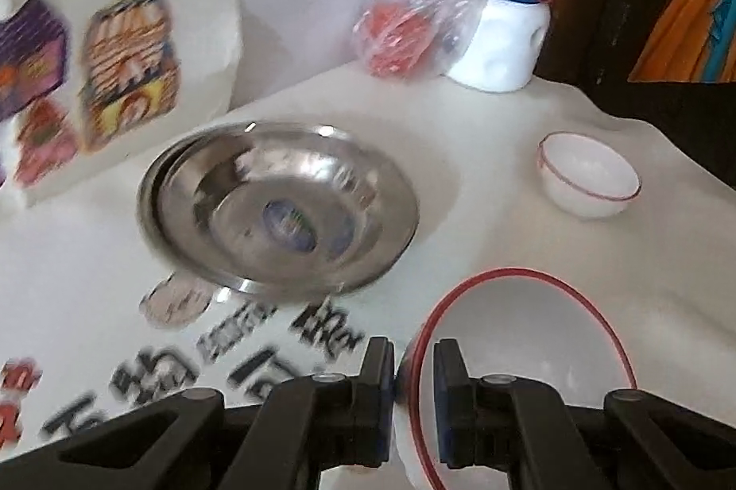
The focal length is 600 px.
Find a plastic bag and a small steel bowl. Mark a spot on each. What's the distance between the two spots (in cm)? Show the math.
Plastic bag: pixel (419, 21), depth ≈ 50.2 cm
Small steel bowl: pixel (269, 211), depth ≈ 37.3 cm
Difference across the image ≈ 19.3 cm
Depth difference = 50.2 - 37.3 = 12.9 cm
Total distance = sqrt(difference across the image^2 + depth difference^2) = sqrt(19.3^2 + 12.9^2) = 23.2 cm
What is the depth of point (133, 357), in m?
0.277
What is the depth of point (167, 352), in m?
0.285
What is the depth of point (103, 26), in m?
0.324
